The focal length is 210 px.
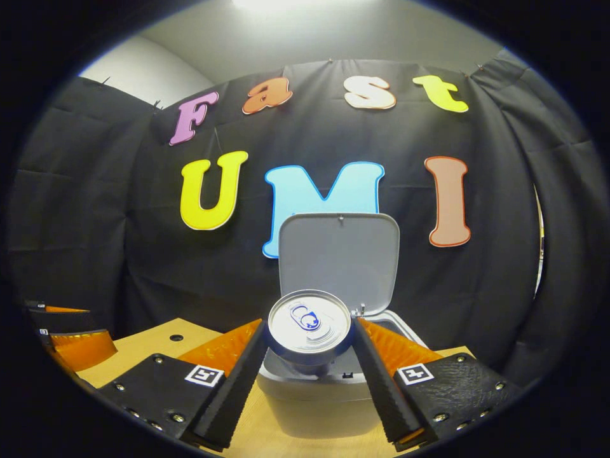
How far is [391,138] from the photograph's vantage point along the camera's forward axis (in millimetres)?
516

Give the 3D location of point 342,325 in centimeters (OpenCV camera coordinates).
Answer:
(2.5, 7.4, 12.2)

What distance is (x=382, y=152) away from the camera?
519 mm

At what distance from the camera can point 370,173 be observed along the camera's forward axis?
20.31 inches

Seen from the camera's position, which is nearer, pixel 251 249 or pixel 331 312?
pixel 331 312

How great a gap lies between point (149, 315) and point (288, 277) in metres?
0.807

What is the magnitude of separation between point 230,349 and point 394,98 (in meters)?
0.814

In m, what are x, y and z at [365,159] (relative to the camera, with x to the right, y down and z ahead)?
(0.170, -0.223, 0.528)

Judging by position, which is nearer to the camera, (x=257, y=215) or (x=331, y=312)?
(x=331, y=312)

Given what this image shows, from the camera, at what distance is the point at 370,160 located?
525 millimetres

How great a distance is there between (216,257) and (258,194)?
0.278 m

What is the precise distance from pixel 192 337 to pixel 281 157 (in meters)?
0.784

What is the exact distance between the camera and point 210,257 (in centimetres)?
63.6

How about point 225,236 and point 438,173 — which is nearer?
point 438,173

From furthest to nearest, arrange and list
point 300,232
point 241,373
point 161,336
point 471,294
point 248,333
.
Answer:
point 161,336
point 471,294
point 300,232
point 248,333
point 241,373

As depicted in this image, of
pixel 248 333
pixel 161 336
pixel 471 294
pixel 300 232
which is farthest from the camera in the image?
pixel 161 336

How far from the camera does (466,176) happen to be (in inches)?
18.24

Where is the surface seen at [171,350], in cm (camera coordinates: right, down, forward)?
(-43.6, 43.7, 43.6)

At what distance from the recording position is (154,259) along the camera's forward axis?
689 millimetres

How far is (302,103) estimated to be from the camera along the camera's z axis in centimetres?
59.2

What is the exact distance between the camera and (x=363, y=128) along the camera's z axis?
538 mm

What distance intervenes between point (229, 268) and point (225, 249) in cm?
6.9

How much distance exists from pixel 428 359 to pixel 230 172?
700 millimetres
